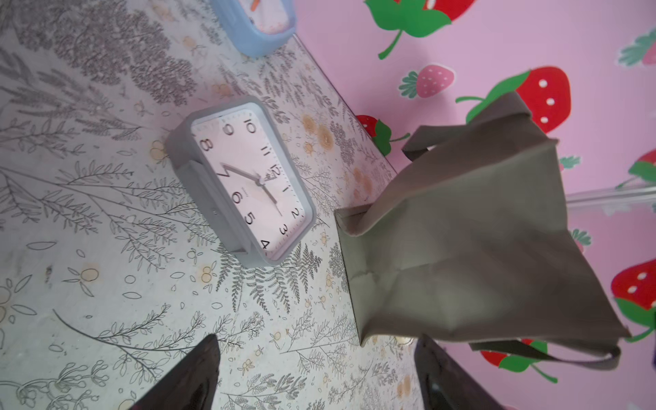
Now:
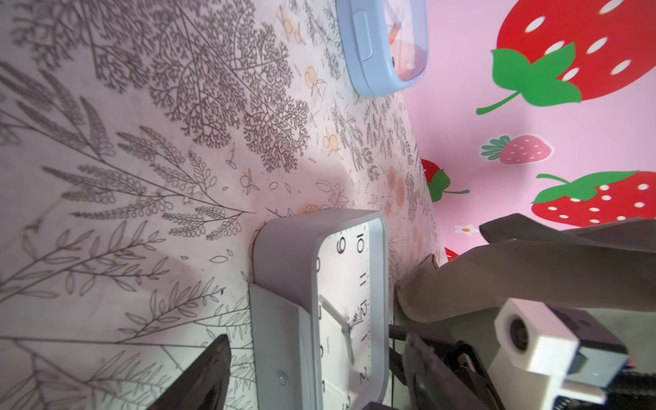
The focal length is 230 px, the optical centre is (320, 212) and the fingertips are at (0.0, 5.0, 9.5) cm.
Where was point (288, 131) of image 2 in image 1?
[173, 78]
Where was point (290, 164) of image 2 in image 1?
[179, 101]
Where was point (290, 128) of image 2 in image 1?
[175, 77]
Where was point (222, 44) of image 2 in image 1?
[103, 24]
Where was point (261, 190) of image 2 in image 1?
[154, 115]
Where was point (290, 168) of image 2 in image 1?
[180, 103]
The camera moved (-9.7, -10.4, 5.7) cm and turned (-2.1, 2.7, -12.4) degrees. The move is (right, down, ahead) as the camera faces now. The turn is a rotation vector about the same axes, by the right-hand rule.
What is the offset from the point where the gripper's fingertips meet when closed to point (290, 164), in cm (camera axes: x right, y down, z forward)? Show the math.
Match in image 1: (179, 101)
Lens distortion: small
Corrected for the turn = (179, 101) rotated by (2.1, -2.7, 12.4) degrees = (190, 57)
Parallax in y = 57 - 164 = -107 px
Pixels from centre = 57 - 212 = -155 px
Depth = (focal length × move down - pixels from centre × move ahead) / parallax = (230 × (-10.4) - (-155) × 5.7) / (-107) = (-2392 - (-883.5)) / (-107) = -1508.5 / (-107) = 14.1 cm
Right of the camera = (x - centre x) × depth / focal length = (290 - 320) × 14.1 / 230 = -1.8 cm
Down from the camera = (y - centre y) × depth / focal length = (164 - 212) × 14.1 / 230 = -2.9 cm
From the fingertips = (right, down, depth) - fingertips = (-1.8, -2.9, 14.1) - (0.0, 5.0, 9.5) = (-1.8, -7.9, 4.6) cm
Would closing now pinch that exact spot? no
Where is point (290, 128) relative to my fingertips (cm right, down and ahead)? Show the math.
Match in image 1: (175, 77)
Lens distortion: small
Corrected for the turn = (175, 77) rotated by (2.1, -2.7, 12.4) degrees = (191, 30)
Parallax in x = 191 - 290 = -99 px
Pixels from centre = 191 - 320 = -129 px
Depth = (focal length × move right - pixels from centre × move ahead) / parallax = (230 × (-9.7) - (-129) × 5.7) / (-99) = (-2231 - (-735.3)) / (-99) = -1495.7 / (-99) = 15.1 cm
Right of the camera ≈ -1.9 cm
Down from the camera ≈ -5.2 cm
From the fingertips = (right, down, depth) - fingertips = (-1.9, -5.2, 15.1) - (0.0, 5.0, 9.5) = (-1.9, -10.2, 5.6) cm
Would closing now pinch that exact spot? no
